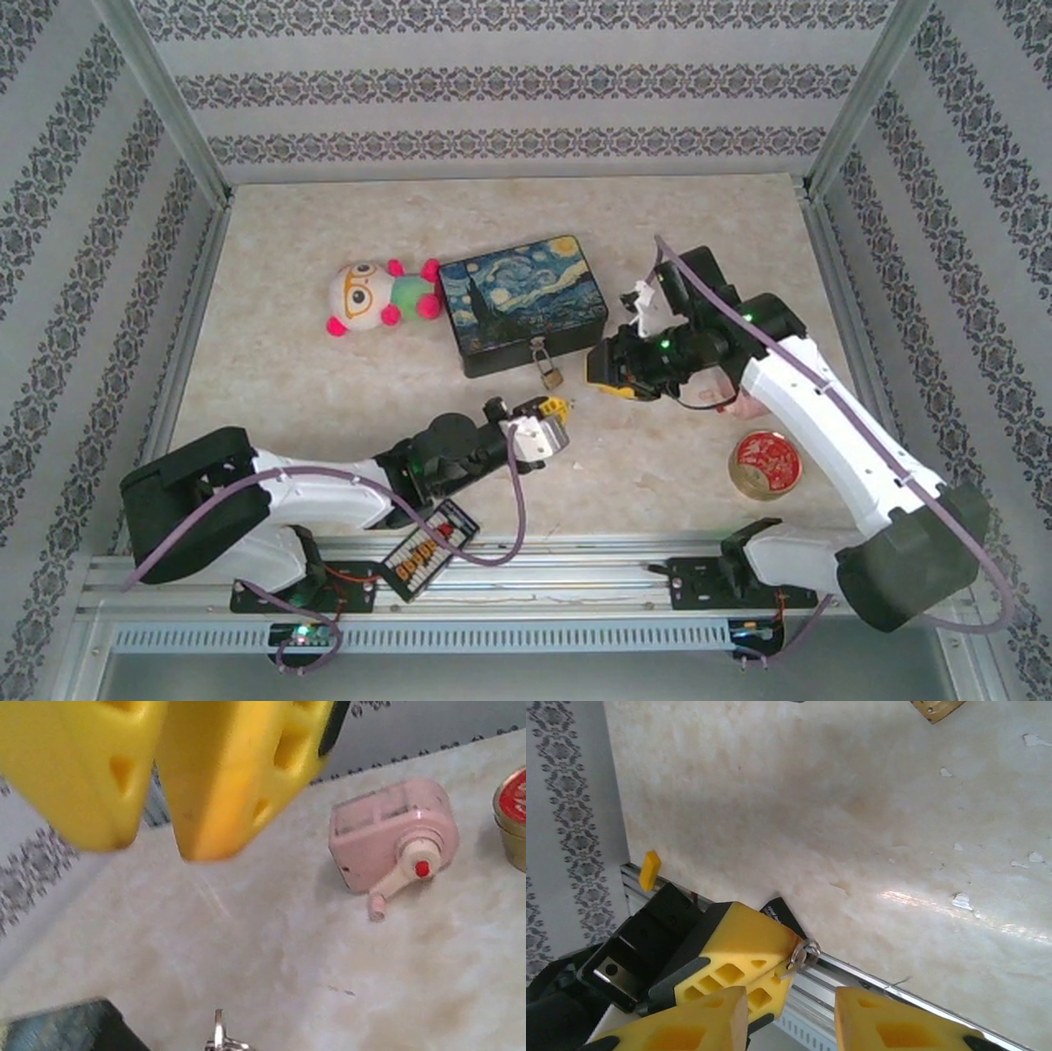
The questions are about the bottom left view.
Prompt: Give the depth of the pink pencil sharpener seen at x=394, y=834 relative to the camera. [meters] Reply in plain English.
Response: Looking through the camera, the pink pencil sharpener seen at x=394, y=834 is about 0.353 m away.

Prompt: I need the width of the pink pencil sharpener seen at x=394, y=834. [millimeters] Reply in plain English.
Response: In reality, the pink pencil sharpener seen at x=394, y=834 is 88 mm wide.

